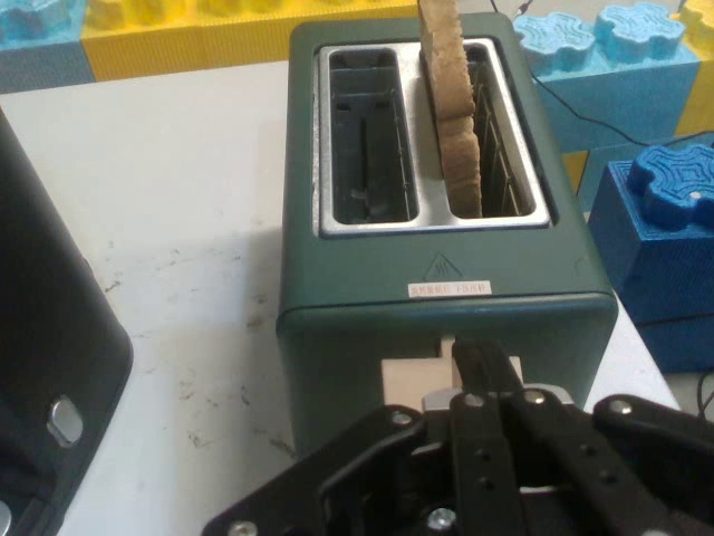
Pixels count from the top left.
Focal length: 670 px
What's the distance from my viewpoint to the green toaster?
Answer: The camera's distance to the green toaster comes out to 253 millimeters.
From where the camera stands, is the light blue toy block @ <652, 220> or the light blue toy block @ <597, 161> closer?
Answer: Out of the light blue toy block @ <652, 220> and the light blue toy block @ <597, 161>, closest to the camera is the light blue toy block @ <652, 220>.
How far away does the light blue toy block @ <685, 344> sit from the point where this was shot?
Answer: From the viewpoint of this photo, the light blue toy block @ <685, 344> is 976 millimeters away.
